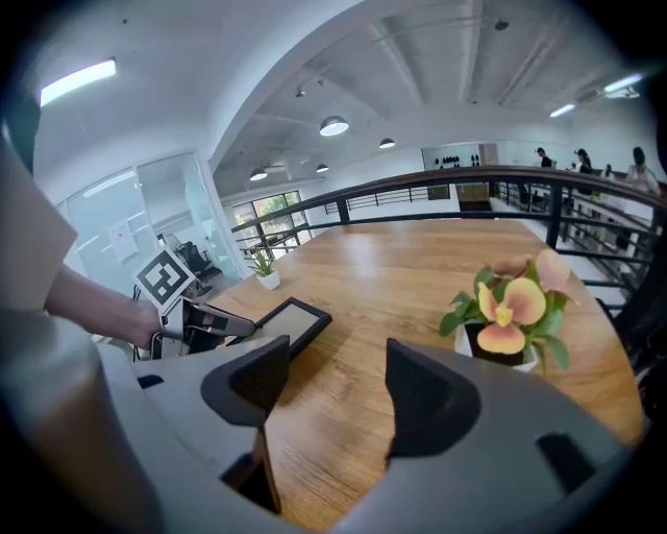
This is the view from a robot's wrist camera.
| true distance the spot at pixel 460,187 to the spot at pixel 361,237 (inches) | 215.0 |
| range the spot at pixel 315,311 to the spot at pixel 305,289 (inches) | 5.8 |
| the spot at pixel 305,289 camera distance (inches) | 15.7 |
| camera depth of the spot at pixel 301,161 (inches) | 186.0 |
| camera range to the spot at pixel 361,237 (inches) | 26.1 |
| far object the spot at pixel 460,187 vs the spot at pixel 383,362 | spot at pixel 460,187 |
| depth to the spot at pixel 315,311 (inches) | 10.1 |
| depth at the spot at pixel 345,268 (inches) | 17.6 |
